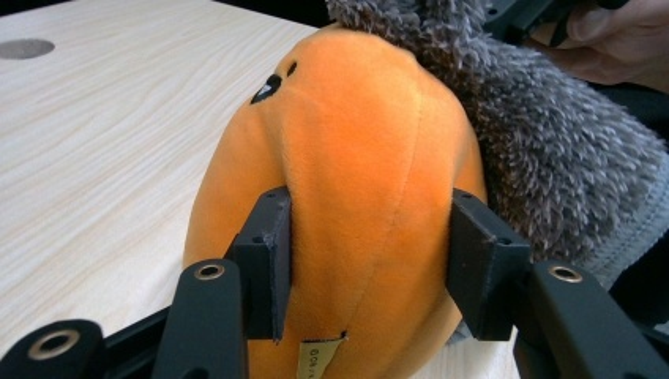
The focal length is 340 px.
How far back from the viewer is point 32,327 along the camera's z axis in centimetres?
15.2

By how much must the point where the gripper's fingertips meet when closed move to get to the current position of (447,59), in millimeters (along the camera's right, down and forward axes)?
(29, -52, 3)

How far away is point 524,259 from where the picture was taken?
0.07 meters

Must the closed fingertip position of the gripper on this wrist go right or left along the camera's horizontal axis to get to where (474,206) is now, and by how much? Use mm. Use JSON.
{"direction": "right", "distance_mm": 24}

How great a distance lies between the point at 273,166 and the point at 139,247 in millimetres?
136

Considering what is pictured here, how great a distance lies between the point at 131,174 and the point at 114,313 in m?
0.10

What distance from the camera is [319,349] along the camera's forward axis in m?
0.08

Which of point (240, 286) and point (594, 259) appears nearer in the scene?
point (240, 286)

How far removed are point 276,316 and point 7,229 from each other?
0.20 m

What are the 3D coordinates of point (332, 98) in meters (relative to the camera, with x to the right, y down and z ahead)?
(-0.001, -0.022, 0.084)

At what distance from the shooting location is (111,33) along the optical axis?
37.6 cm

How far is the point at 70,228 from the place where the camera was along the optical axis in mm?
191

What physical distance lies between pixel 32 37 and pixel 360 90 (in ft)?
1.42

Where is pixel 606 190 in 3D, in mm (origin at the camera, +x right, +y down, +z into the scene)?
(91, 0, 114)

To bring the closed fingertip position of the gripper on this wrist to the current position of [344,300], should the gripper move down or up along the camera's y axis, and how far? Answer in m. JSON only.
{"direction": "down", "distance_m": 0.019}

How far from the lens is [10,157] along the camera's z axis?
0.23 metres

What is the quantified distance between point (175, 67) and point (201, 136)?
0.12 meters

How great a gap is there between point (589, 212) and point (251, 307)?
0.372 ft

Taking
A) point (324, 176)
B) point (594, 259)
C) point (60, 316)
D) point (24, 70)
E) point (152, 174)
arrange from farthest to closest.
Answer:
point (24, 70) → point (152, 174) → point (60, 316) → point (594, 259) → point (324, 176)

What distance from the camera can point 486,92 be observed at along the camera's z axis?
0.388 feet

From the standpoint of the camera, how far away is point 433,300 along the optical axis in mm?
88

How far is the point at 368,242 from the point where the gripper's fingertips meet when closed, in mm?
34

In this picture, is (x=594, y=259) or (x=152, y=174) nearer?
(x=594, y=259)

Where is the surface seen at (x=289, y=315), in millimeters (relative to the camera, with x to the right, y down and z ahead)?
(-11, 32, 86)

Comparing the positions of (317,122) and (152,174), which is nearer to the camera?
(317,122)

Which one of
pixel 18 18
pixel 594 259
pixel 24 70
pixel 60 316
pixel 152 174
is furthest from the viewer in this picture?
pixel 18 18

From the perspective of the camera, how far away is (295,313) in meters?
0.09
